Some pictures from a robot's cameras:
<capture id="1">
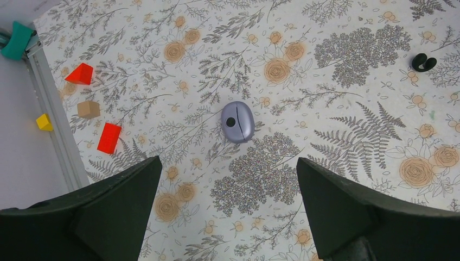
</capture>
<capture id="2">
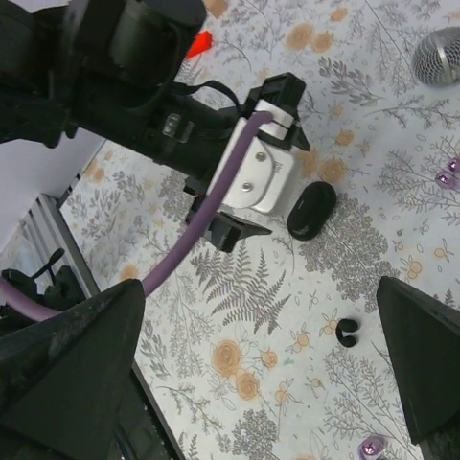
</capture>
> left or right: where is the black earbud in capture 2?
right
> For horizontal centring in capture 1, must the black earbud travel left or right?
left
